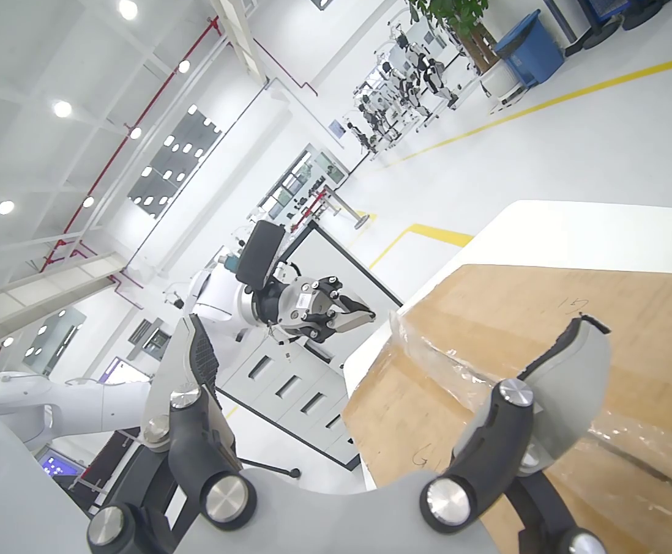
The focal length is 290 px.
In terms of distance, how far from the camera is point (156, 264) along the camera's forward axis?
5.263 meters

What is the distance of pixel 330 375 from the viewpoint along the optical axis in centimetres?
104.0

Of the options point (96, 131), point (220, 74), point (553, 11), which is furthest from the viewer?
point (220, 74)

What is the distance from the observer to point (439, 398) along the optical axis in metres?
0.254

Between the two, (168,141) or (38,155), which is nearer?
(38,155)

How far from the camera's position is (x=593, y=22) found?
7.039ft

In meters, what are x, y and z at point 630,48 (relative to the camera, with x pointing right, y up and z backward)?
(1.940, 1.517, -1.783)

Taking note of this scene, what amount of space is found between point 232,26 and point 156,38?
1.038 meters

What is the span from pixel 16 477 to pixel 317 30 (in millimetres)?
5981

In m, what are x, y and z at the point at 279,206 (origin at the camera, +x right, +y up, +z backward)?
(-0.975, 1.132, -5.165)

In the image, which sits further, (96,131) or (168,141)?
(168,141)

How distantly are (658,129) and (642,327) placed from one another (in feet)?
5.930

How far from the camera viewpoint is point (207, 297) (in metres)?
0.430

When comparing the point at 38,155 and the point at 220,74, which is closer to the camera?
the point at 38,155

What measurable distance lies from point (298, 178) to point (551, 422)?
538.8 centimetres

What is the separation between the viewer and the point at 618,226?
43.1 cm

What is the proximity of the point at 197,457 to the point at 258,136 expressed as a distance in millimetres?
5700

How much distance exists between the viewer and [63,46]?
9.865 feet

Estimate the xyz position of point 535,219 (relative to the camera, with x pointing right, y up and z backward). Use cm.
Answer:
(40.8, 11.1, -59.9)

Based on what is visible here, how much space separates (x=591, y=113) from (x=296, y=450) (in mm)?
2643

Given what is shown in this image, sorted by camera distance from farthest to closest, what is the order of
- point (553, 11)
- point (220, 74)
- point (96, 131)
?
point (220, 74) → point (96, 131) → point (553, 11)

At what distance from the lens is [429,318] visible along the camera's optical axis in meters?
0.344

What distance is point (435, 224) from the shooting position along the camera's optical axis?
7.436 ft
